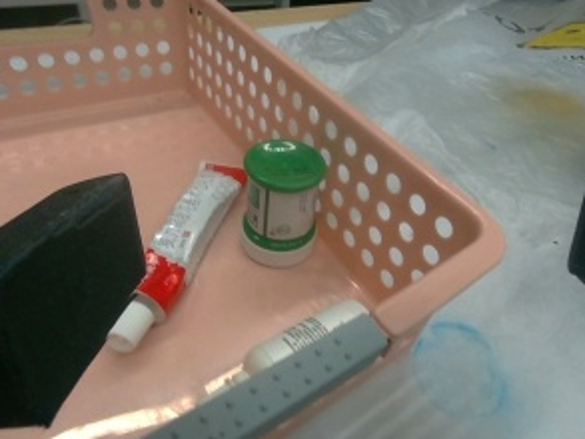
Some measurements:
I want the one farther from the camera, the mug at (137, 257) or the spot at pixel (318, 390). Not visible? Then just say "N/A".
N/A

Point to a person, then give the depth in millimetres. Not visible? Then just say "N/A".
N/A

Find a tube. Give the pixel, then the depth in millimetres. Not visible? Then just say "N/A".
(182, 240), 218 mm

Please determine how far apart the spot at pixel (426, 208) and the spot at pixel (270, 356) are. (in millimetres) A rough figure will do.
83

